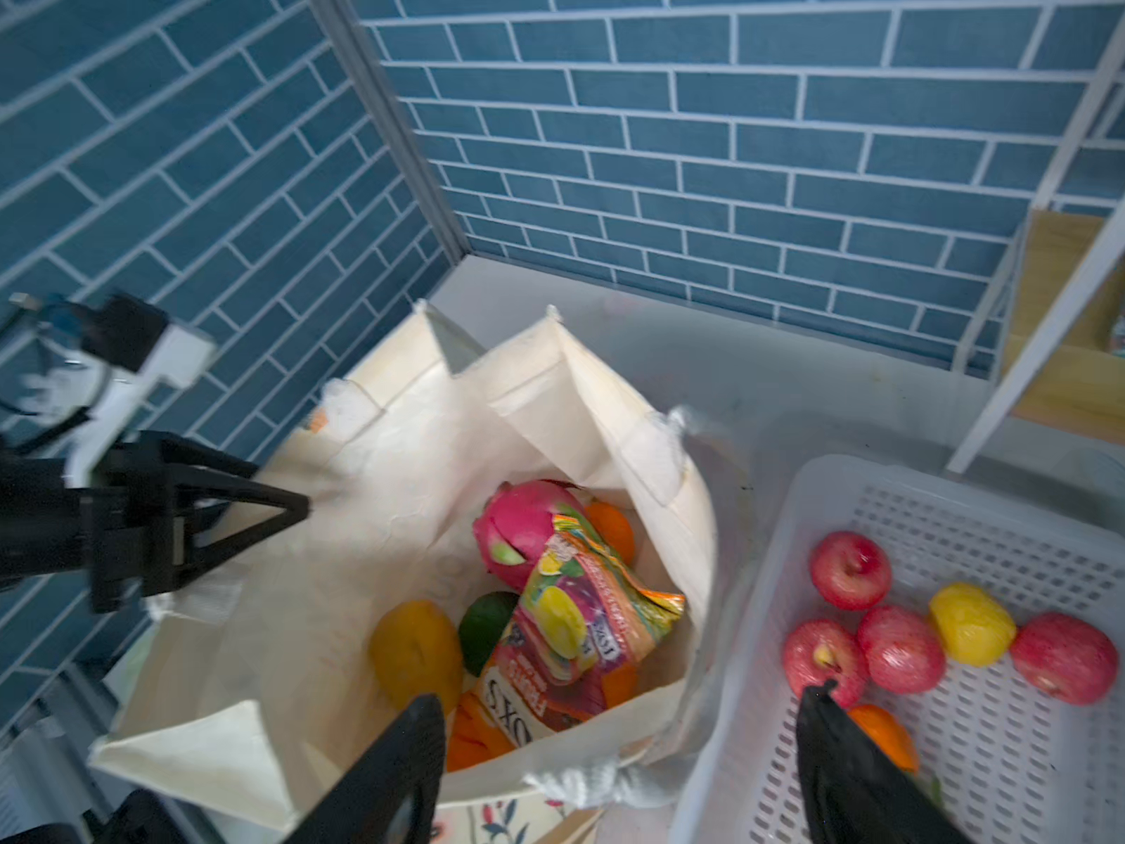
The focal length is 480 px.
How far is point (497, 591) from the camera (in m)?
0.41
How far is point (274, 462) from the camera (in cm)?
32.7
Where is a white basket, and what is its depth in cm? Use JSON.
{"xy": [763, 585], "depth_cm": 35.2}
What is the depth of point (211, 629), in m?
0.28
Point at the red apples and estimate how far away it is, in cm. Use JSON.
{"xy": [850, 570], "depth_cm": 38.4}
